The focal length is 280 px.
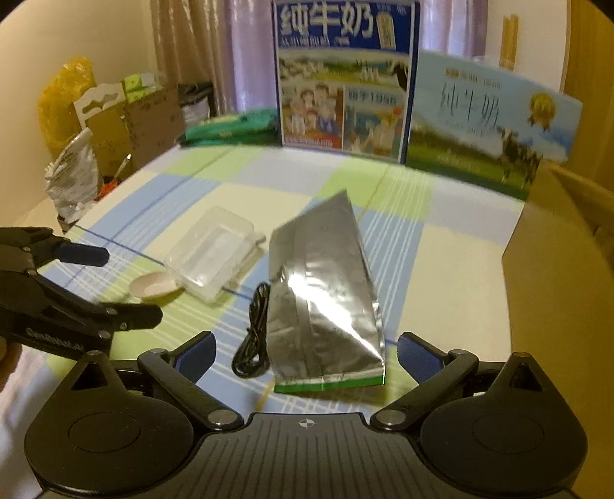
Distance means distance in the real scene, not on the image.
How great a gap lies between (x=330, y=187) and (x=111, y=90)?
1429 millimetres

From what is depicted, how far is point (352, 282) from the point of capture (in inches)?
7.98

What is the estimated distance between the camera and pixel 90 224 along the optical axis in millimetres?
358

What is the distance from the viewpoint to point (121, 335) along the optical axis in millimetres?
225

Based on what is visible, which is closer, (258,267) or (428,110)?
(258,267)

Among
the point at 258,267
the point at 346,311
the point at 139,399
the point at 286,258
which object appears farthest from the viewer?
the point at 258,267

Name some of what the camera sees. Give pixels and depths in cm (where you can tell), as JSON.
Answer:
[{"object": "silver foil bag", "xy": [322, 303], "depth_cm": 19.5}, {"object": "brown cardboard box", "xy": [553, 246], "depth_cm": 16.1}, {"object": "coiled black cable", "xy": [255, 326]}]

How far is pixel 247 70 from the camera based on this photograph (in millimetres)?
1249

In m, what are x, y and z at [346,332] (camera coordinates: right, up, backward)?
(0.026, -0.042, -0.180)

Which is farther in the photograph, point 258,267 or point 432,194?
point 432,194

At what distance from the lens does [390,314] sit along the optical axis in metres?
0.240

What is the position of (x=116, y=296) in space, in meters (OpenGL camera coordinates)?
(-0.202, -0.033, -0.258)

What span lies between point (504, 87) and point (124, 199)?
2.012ft

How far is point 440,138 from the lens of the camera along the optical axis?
37.8 cm

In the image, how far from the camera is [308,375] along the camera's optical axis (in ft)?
0.604

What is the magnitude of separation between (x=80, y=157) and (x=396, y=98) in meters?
1.097

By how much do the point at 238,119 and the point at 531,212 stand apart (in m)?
0.496

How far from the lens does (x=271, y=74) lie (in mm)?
1244
